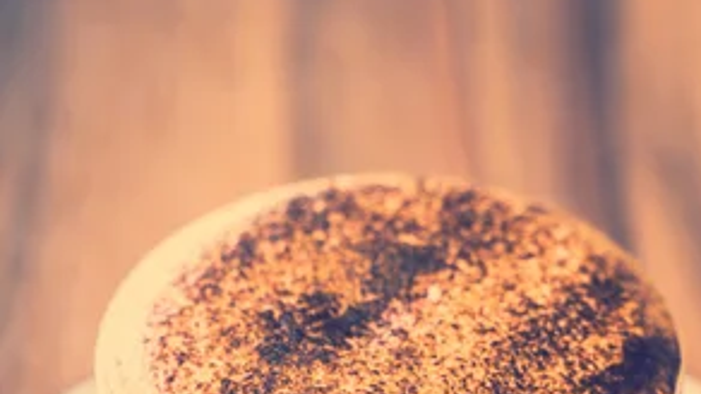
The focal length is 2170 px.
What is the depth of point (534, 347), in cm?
31.9
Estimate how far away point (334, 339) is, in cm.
31.8
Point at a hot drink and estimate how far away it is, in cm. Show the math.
Pixel: (394, 356)
Opposite edges: (111, 366), (678, 351)
Span in pixels = sqrt((678 - 111)^2 + (366 - 351)^2) = 567 px
Real span: about 8.2 cm
Distance = focal length * real span / span in pixels = 2170 * 8.2 / 567 = 31.4 cm
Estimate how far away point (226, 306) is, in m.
0.33
